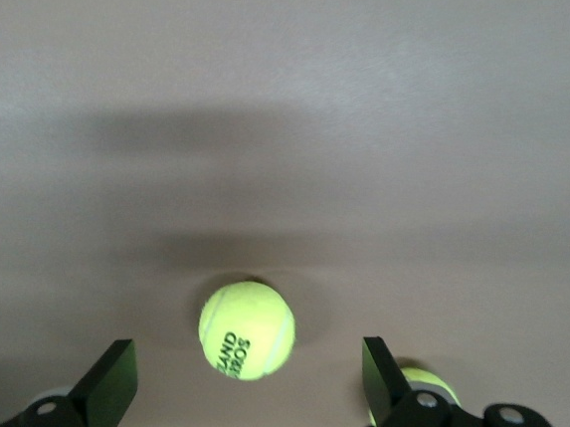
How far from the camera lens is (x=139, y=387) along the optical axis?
0.332 meters

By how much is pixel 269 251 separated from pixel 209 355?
8.7 cm

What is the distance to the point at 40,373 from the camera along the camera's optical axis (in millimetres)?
327

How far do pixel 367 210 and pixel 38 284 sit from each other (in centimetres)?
26.9

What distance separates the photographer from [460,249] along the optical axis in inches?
11.91

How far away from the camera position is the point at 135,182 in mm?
285

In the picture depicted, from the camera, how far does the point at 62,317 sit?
313 millimetres

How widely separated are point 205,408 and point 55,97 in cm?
28.1

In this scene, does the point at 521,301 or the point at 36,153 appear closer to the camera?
the point at 36,153

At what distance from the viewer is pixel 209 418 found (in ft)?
1.122

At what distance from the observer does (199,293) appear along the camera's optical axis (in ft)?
1.016

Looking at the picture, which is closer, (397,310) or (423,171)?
(423,171)

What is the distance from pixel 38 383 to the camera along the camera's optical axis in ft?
1.083

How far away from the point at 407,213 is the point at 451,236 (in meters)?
0.040

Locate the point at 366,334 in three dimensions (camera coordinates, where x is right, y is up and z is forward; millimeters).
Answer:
(67, -100, 322)

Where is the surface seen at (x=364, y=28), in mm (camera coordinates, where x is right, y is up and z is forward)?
(54, 125, 258)

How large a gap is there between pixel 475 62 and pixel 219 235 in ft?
0.726

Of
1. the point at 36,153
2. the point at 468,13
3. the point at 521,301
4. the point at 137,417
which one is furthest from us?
the point at 137,417

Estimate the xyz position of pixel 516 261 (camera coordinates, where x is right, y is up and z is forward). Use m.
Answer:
(0.182, -0.037, 0.306)

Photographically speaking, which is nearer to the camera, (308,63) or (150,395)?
(308,63)

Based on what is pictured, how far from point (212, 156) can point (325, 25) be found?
0.394ft

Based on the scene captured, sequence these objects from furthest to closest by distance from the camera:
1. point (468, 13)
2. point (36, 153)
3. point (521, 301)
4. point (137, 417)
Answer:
1. point (137, 417)
2. point (521, 301)
3. point (36, 153)
4. point (468, 13)

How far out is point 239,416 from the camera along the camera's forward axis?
1.121ft
